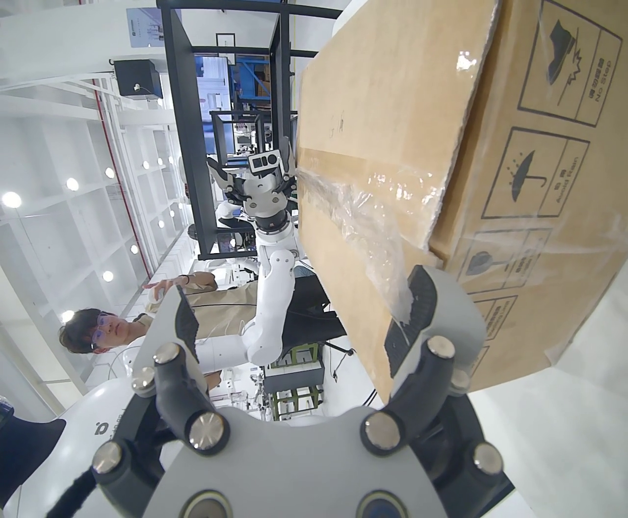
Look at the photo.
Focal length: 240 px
From where the picture was taken, the surface at 132,209 is about 176.6 inches away.
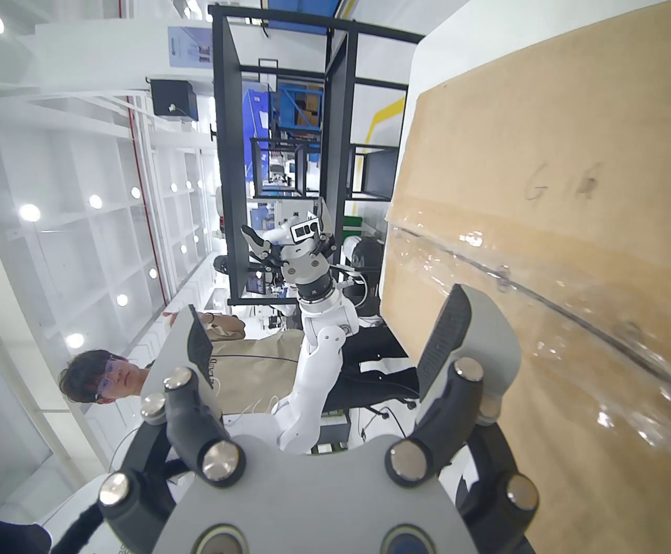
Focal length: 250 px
From where the picture was taken, the surface at 117,296 is about 159.6 inches away.
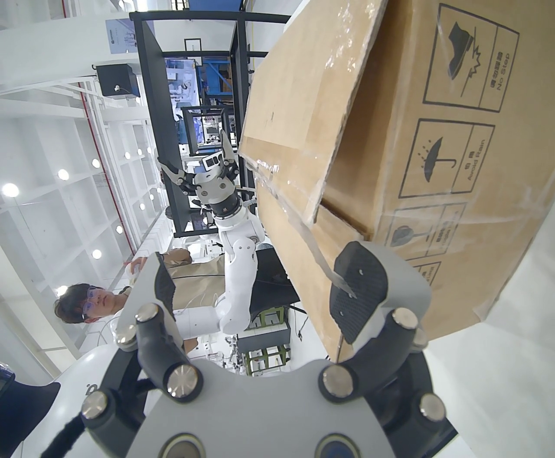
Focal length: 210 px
From where the picture was taken, the surface at 349,374 is about 2.2 inches away.
